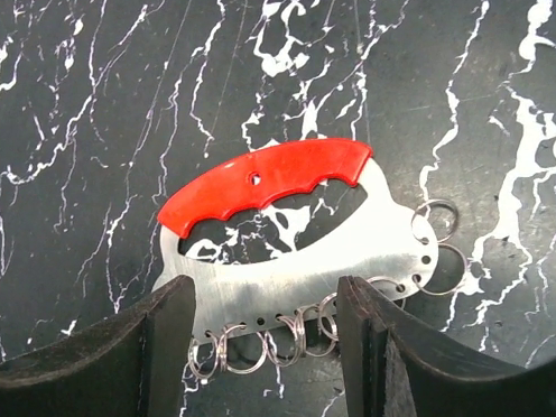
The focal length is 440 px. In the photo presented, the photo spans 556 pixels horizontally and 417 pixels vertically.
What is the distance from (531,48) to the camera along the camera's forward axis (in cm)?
19.4

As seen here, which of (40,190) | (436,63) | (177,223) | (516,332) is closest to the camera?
(516,332)

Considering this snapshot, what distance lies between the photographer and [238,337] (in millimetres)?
225

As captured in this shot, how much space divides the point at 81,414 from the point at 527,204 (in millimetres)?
189

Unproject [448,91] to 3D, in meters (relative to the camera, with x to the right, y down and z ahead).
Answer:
(0.079, -0.054, 0.204)

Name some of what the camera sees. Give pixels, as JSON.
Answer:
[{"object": "keyring", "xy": [294, 279]}]

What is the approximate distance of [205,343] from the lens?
0.230m

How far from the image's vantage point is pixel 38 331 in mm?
266

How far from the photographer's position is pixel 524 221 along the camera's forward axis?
188 mm

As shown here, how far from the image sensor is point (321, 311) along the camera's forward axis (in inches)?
8.34

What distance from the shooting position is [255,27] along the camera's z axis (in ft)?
0.781

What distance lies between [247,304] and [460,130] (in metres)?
0.131

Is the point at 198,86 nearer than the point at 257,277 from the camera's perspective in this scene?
No

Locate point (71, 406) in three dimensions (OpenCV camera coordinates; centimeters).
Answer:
(-2.9, 2.7, 6.0)

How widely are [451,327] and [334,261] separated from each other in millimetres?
61

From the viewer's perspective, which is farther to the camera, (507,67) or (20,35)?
(20,35)

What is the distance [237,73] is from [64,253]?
147 mm

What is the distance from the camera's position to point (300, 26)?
230 millimetres
